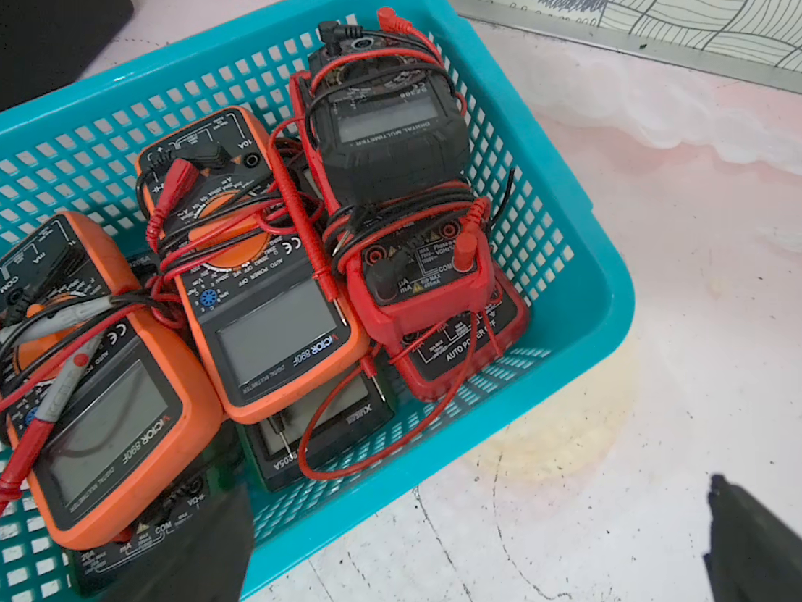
Q1. How far must I translate sideways so my jaws align with the dark meter at (387, 126)? Answer in a sentence.
A1. It's 39 mm to the left.

Q2. From the gripper's perspective, how far above or below its aim is the dark meter at (387, 126)? Tell me briefly.
A2. 32 mm up in the tool frame.

Q3. How much approach distance remains between the fingertips and the dark meter at (387, 126)? Tell me briefly.
A3. Close to 155 mm.

